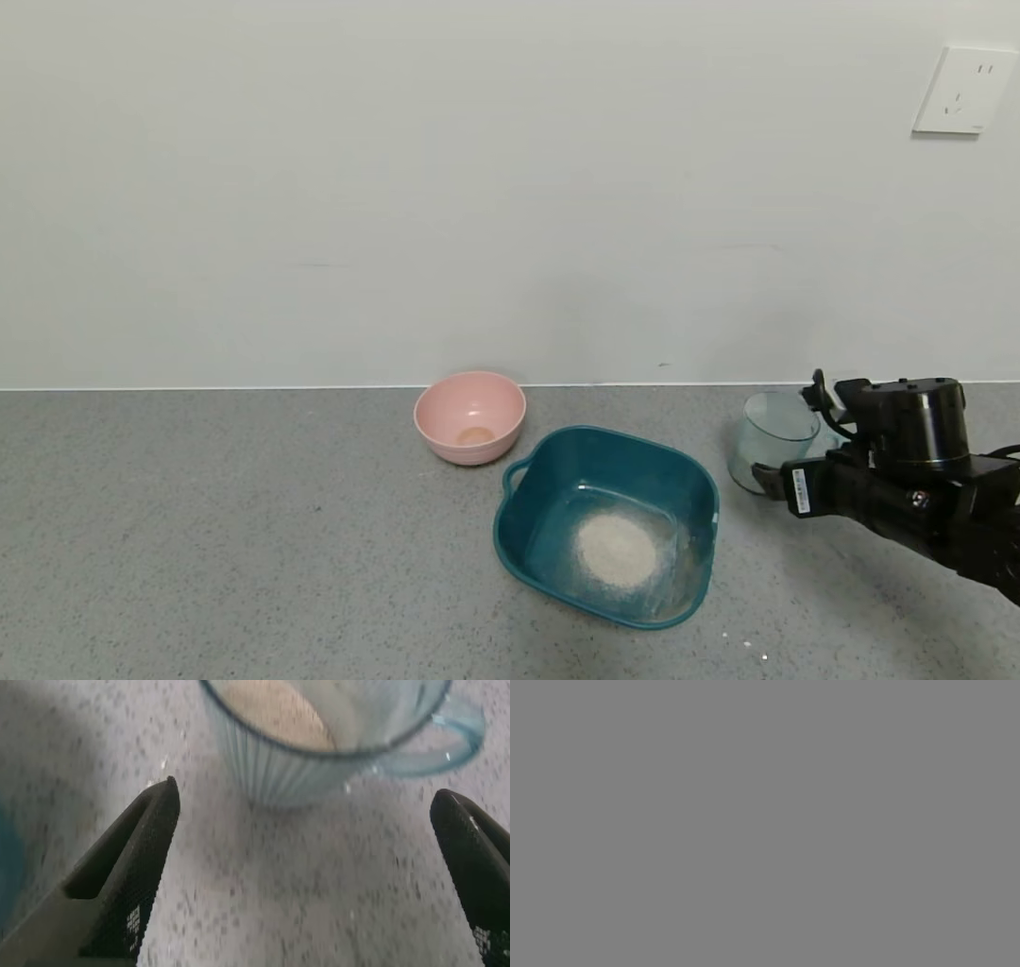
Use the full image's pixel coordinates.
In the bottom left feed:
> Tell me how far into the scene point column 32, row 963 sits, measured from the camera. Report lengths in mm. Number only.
66
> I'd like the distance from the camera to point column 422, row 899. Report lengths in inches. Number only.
7.8
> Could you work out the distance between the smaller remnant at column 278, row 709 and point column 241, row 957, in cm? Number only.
14.4
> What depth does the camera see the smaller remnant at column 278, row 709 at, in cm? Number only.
21.1
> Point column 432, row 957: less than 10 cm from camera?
no
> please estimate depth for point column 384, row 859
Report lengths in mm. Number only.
200
